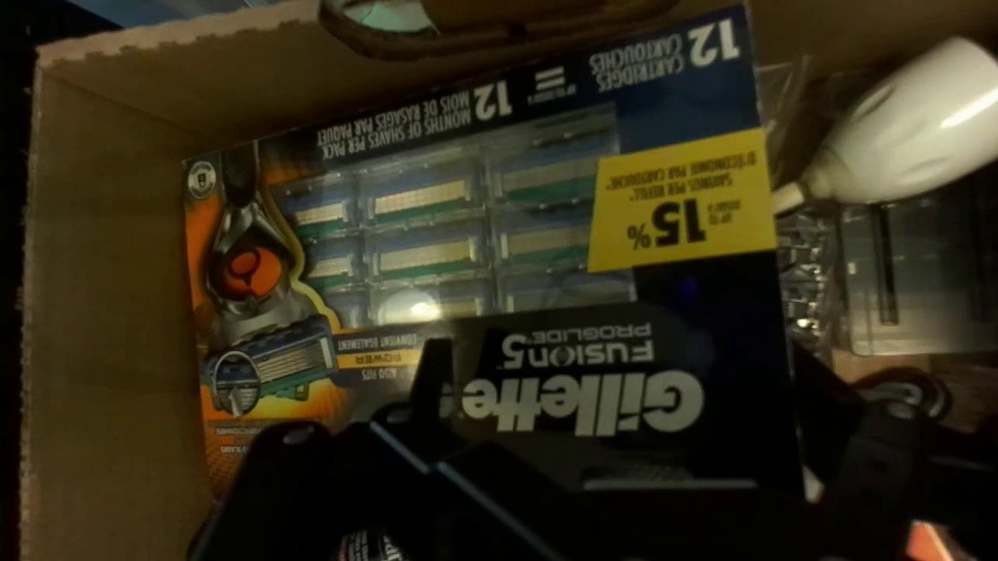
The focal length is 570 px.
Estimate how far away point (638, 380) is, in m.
0.14
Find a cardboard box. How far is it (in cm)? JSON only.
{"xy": [153, 94], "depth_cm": 18.3}
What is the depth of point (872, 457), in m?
0.09
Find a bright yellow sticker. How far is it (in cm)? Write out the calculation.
Pixel: (684, 207)
Edge pixels: (594, 211), (770, 188)
Apparent size = √((770 − 594)² + (211 − 188)²) = 177 px
True size ≈ 4.2 cm
Distance = focal length × true size / apparent size = 570 × 4.2 / 177 = 13.5 cm
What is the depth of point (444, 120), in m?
0.17
